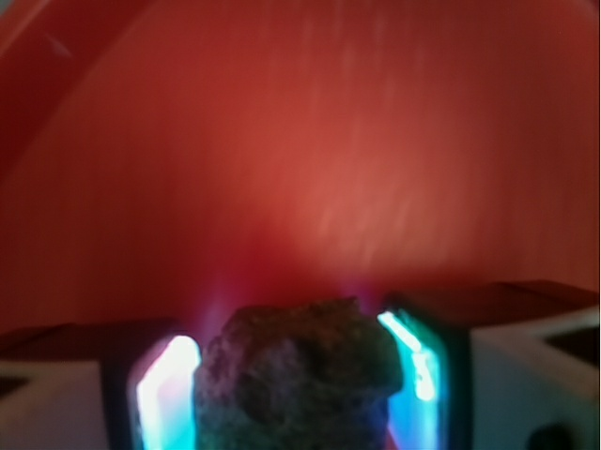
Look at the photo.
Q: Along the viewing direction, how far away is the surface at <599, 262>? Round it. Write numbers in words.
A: Nine centimetres.
